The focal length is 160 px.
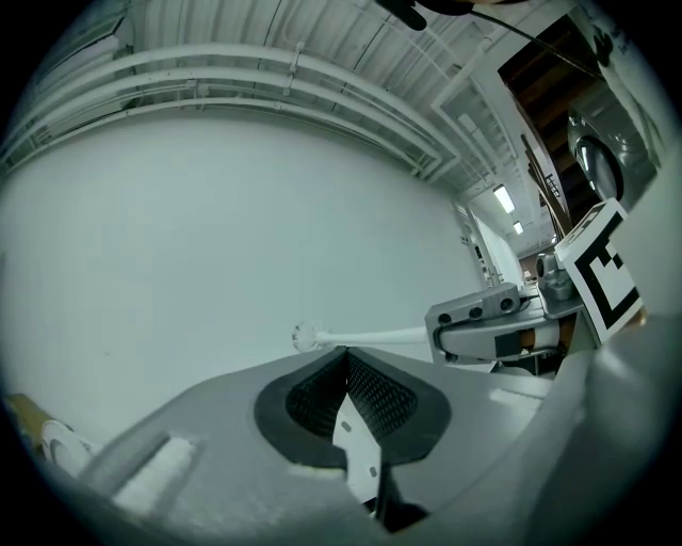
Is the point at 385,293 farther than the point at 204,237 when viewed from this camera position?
Yes

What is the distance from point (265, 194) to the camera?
633 mm

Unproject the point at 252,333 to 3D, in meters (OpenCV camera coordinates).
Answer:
(-0.284, 0.197, 0.443)

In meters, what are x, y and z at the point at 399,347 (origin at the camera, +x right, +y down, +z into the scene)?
(0.261, 0.360, 0.686)

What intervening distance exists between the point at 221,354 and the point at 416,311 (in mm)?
853

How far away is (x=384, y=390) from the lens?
0.227ft

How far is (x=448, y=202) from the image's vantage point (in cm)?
170.3

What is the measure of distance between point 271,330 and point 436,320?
48.4 centimetres

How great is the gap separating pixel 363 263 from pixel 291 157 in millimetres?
734

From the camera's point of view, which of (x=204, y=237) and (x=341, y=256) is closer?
(x=204, y=237)

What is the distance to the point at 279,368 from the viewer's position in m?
0.075

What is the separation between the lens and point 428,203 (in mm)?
1372

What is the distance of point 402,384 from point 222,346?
0.539 meters

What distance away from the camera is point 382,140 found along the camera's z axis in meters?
1.118

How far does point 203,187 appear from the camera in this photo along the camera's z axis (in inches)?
19.90

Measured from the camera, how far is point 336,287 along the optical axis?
63.0 cm

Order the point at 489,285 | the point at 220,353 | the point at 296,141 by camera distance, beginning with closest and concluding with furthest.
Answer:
the point at 220,353, the point at 296,141, the point at 489,285
